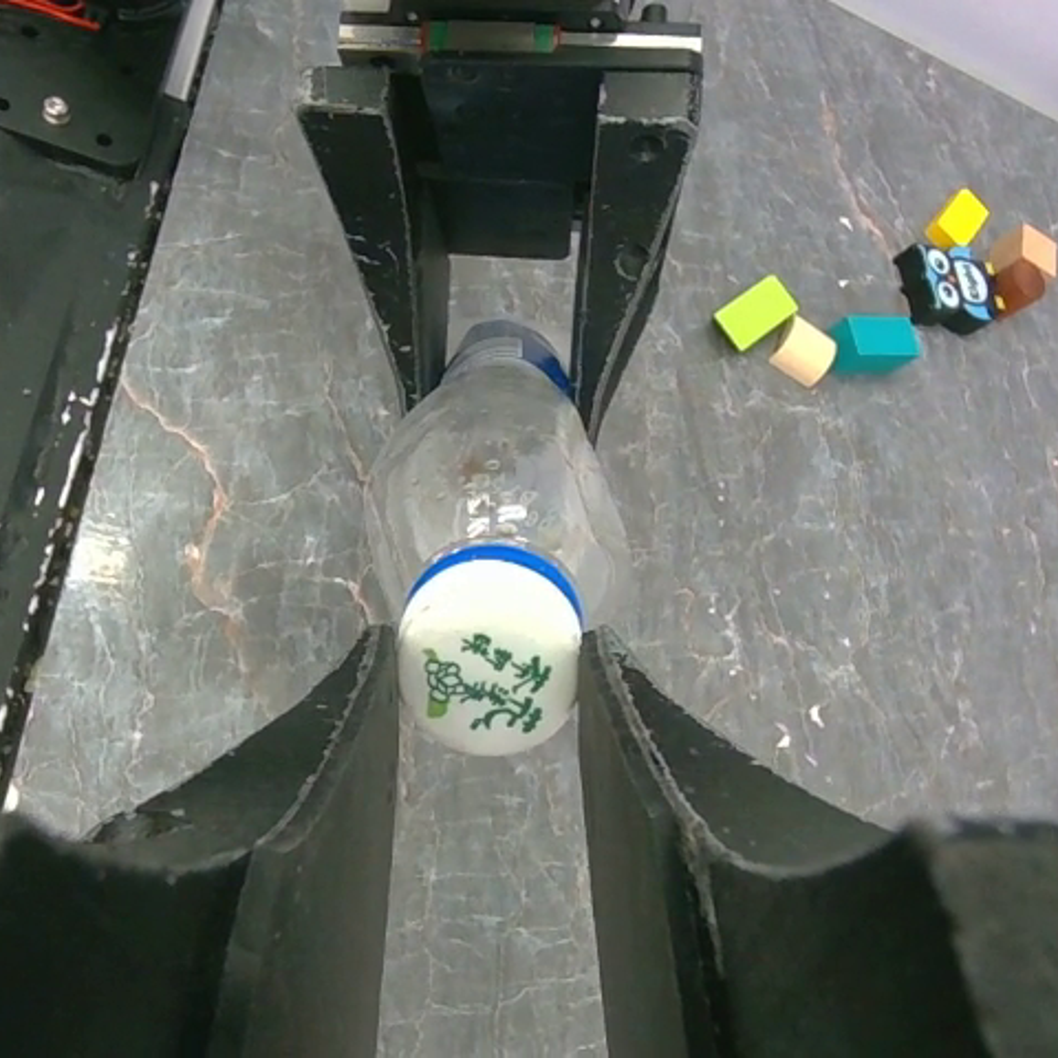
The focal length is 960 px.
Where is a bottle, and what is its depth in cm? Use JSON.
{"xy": [468, 497], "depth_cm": 18.7}
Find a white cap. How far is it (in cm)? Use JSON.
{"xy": [494, 611], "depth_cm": 14.9}
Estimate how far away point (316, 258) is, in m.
0.434
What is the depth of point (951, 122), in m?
0.671
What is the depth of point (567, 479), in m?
0.197
